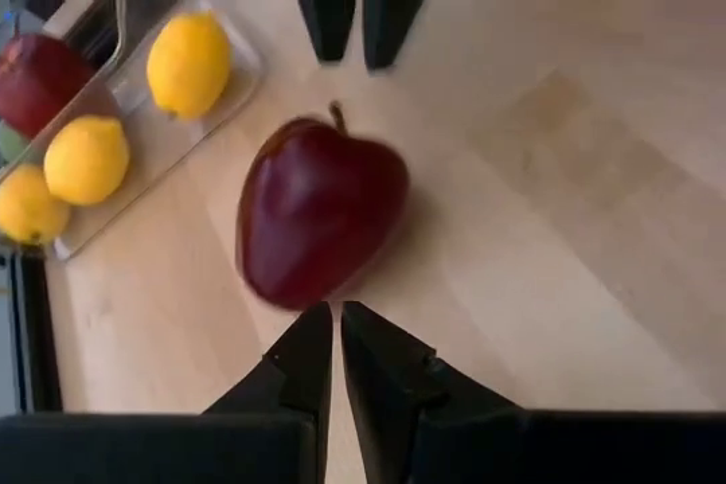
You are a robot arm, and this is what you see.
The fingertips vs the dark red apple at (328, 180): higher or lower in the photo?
lower
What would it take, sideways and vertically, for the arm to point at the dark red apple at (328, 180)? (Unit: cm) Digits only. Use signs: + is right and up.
-0.1, 2.3
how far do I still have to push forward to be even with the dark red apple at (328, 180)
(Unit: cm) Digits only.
6.6
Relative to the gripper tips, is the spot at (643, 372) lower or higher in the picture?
lower
